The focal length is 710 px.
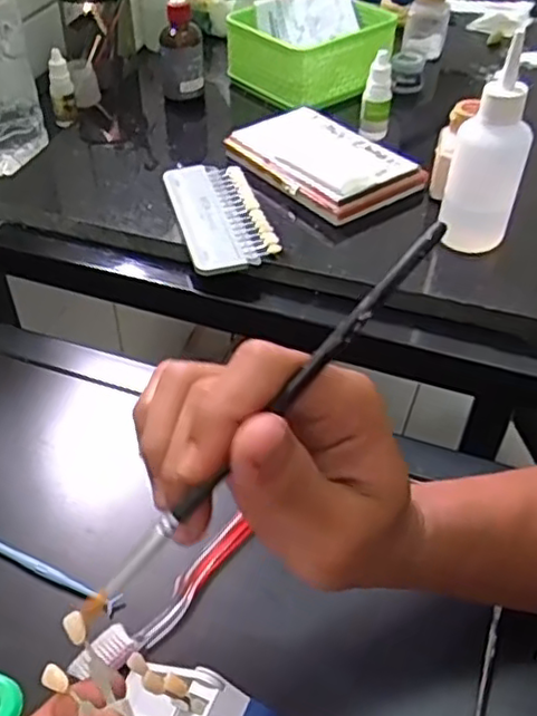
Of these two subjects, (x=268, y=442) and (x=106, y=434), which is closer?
(x=268, y=442)

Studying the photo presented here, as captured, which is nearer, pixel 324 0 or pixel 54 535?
pixel 54 535

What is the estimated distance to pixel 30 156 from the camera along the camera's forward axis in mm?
695

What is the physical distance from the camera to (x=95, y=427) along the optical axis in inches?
21.33

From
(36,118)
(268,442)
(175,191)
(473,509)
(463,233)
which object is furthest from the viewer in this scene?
(36,118)

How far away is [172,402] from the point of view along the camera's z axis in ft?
0.879

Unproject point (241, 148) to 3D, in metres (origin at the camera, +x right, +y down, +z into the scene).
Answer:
(-0.026, -0.187, 0.637)

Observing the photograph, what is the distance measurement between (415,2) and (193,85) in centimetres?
26.6

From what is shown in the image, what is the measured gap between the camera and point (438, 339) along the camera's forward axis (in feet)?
1.735

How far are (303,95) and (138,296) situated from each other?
0.984ft

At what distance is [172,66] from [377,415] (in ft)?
1.827

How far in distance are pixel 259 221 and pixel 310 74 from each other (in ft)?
0.732

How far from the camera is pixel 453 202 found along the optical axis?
523 millimetres

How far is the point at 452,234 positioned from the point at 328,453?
0.317m

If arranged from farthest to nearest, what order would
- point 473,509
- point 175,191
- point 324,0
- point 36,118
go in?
point 324,0, point 36,118, point 175,191, point 473,509

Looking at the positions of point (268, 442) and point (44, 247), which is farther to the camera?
point (44, 247)

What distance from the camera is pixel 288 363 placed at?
9.52 inches

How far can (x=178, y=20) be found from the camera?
0.696 meters

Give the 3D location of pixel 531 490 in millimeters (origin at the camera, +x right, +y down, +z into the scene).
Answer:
(130, 66, 371)

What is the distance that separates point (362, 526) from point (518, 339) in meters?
0.297

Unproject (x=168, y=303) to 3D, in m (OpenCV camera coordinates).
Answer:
(-0.081, -0.043, 0.554)

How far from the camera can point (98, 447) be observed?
1.774ft

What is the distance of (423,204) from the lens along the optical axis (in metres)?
0.600
